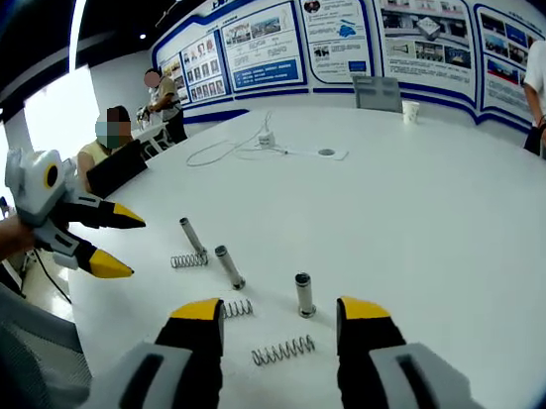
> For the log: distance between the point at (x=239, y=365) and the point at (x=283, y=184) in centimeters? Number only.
30.2
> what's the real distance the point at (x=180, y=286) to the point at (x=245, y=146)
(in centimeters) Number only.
47.0
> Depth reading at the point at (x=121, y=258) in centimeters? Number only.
27.7
